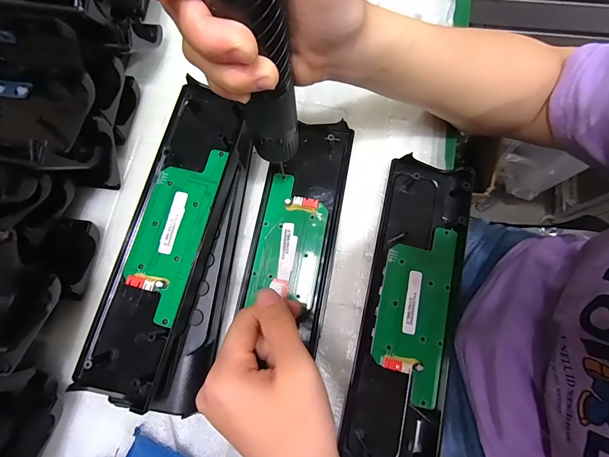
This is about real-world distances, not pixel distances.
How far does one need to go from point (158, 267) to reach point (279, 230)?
98mm

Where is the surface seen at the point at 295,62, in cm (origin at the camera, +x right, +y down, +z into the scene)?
(-0.5, -9.3, 17.7)

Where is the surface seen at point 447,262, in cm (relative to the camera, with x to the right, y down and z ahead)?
(11.8, 2.8, 25.9)

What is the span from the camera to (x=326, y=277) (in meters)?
0.266

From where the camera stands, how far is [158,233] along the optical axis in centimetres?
24.2

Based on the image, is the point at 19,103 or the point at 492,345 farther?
the point at 492,345

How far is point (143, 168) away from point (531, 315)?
1.396 feet

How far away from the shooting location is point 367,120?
11.82 inches

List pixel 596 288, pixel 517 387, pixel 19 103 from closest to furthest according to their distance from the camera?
pixel 596 288 < pixel 19 103 < pixel 517 387

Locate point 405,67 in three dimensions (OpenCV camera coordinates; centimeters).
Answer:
(6.5, -10.4, 20.3)

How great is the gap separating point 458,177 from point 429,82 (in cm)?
9.0

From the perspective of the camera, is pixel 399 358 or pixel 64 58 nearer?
pixel 399 358

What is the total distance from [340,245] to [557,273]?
0.250 metres

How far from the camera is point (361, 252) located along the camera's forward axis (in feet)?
0.891

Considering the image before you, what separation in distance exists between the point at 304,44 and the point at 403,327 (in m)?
0.206

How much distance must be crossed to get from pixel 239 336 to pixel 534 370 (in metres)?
0.293

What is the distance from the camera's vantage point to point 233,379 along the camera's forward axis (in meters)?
0.169

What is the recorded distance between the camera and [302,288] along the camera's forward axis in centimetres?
25.8

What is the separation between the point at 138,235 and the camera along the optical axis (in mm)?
245

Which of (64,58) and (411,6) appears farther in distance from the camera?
(411,6)

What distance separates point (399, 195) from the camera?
0.281 meters

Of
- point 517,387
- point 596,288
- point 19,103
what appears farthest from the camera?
point 517,387

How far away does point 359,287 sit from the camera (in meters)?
0.266
